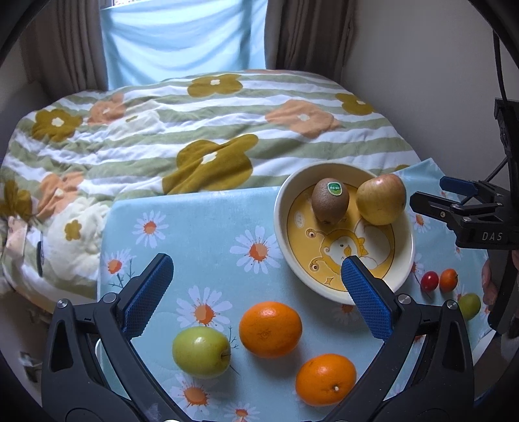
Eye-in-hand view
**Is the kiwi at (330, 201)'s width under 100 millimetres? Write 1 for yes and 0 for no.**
1

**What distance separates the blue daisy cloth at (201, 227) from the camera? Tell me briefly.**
Close to 240 millimetres.

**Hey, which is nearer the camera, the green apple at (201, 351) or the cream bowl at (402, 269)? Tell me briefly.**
The green apple is the nearer one.

